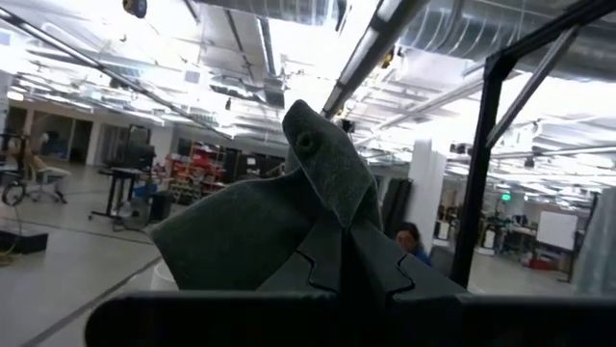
### For the spot at pixel (51, 268) and the cloth at (288, 217), whose distance to the camera is larger?
the spot at pixel (51, 268)

### the spot at pixel (130, 181) or the spot at pixel (350, 67) nearer to camera
the spot at pixel (350, 67)

### Estimate how far from the lens the spot at pixel (163, 136) is.
5.76 m

### How far is the cloth at (288, 217) away from the spot at pixel (163, 136)?
6.32 m

### How far from the camera would you say the spot at pixel (75, 141) is?
5.40 m

### How far apart, point to point, are the spot at pixel (541, 233) and the spot at pixel (75, 141)?
8.00 m

